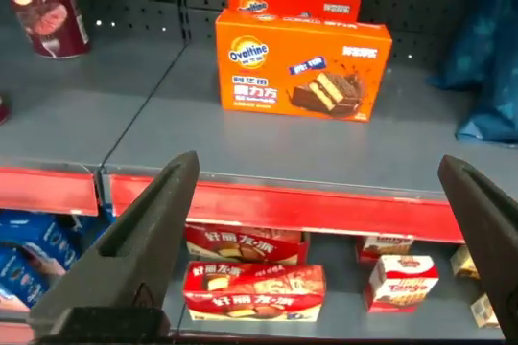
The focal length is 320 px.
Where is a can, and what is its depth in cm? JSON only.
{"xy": [49, 17], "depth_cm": 38.8}
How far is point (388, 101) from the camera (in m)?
0.420
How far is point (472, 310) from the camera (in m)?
0.640
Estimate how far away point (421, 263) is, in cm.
56.1
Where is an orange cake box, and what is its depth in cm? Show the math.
Pixel: (233, 291)
Edge pixels: (183, 290), (324, 293)
Span in pixels = √((324 − 183)² + (293 − 290)²) = 141 px
True span ≈ 23.3 cm
Depth = focal length × true span ÷ span in pixels = 320 × 23.3 ÷ 141 = 52.9 cm
